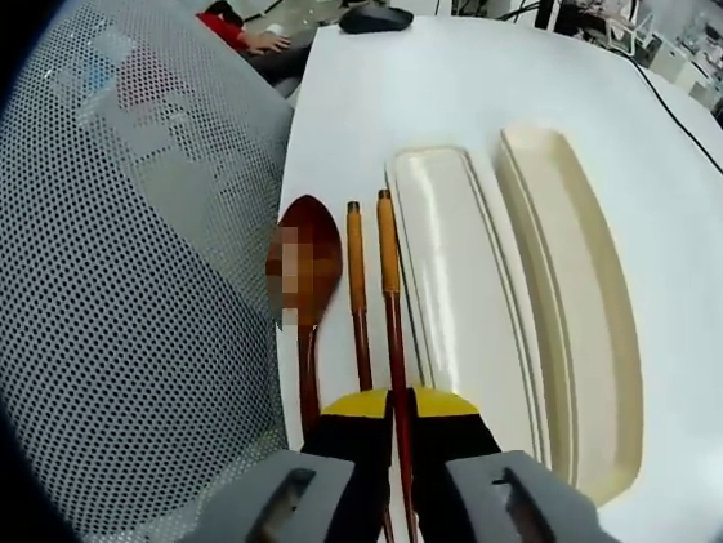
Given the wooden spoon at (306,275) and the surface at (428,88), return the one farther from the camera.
It would be the surface at (428,88).
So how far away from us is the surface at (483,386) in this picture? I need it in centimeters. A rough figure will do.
The camera is 12 centimeters from the surface at (483,386).
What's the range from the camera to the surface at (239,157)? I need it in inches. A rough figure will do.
Its depth is about 6 inches.
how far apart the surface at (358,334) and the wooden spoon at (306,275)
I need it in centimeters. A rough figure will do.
Just about 4 centimeters.
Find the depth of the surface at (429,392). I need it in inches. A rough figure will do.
4 inches, roughly.
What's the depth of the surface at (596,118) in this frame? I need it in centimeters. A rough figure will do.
It's roughly 16 centimeters from the lens.
